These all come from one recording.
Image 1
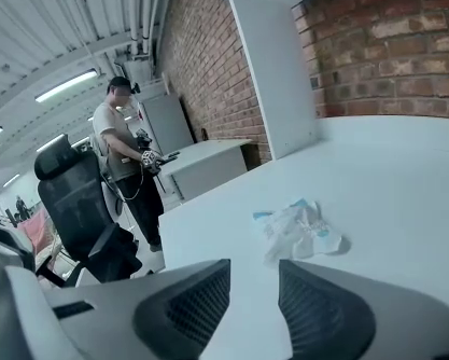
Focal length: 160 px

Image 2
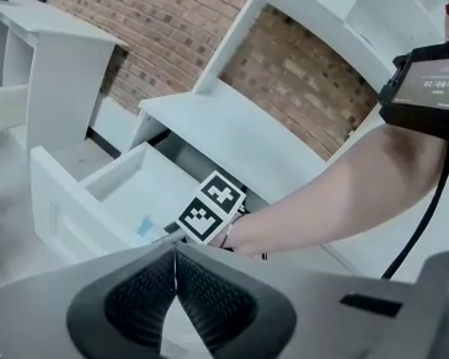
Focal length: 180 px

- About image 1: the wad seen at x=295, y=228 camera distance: 7 inches.
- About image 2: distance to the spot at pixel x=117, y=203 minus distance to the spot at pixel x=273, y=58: -17 inches.
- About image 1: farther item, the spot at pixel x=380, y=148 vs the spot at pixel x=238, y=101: The spot at pixel x=238, y=101.
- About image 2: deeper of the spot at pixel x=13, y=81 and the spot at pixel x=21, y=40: The spot at pixel x=13, y=81.
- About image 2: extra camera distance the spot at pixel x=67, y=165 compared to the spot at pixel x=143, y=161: 16 inches.
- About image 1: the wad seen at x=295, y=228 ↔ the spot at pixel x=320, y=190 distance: 5 inches.
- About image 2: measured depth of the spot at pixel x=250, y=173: 17 inches.
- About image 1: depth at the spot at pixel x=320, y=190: 10 inches.
